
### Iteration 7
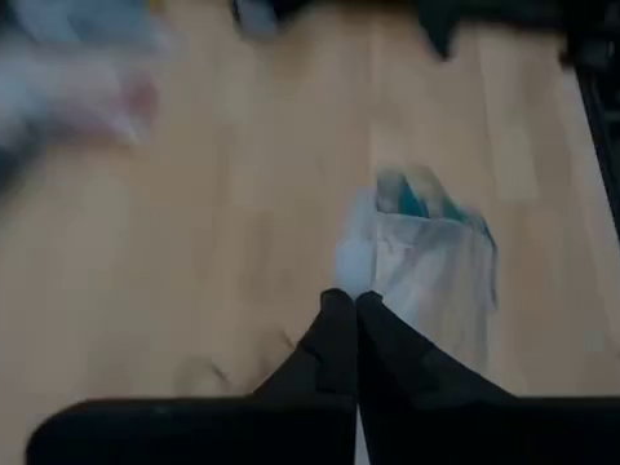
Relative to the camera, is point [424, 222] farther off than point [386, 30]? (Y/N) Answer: N.
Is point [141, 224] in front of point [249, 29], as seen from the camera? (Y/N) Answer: Y.

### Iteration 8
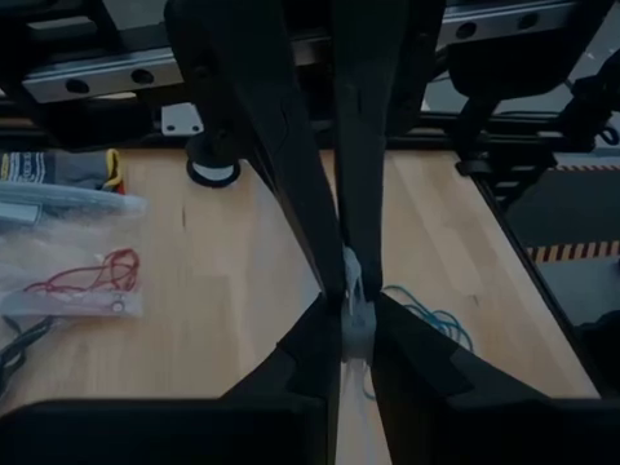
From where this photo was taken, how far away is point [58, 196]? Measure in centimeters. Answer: 43.7
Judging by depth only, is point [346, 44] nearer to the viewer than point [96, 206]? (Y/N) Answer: Y.

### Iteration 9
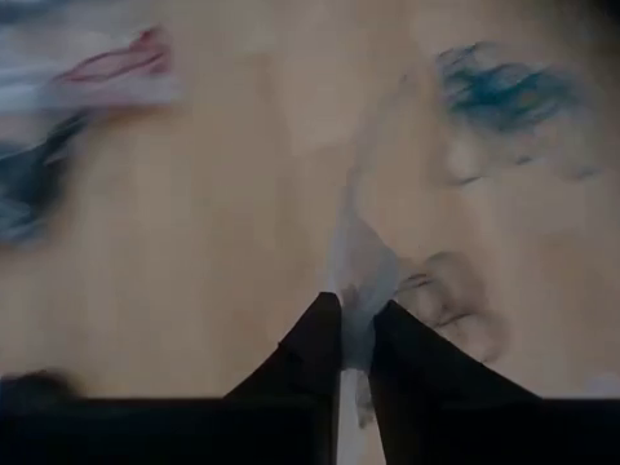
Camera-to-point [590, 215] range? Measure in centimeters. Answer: 32.4
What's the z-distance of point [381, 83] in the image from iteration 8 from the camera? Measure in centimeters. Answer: 10.4
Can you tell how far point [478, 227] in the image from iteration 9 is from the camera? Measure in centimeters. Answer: 32.4
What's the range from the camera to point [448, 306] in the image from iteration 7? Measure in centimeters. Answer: 35.1
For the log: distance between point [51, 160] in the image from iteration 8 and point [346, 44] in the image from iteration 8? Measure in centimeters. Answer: 46.4
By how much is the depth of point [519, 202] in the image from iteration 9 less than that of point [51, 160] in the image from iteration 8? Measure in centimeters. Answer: 13.3
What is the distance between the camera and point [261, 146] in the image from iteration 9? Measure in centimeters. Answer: 34.3
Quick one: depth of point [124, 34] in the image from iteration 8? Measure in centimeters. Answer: 12.9
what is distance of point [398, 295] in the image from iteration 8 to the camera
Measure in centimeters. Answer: 46.8
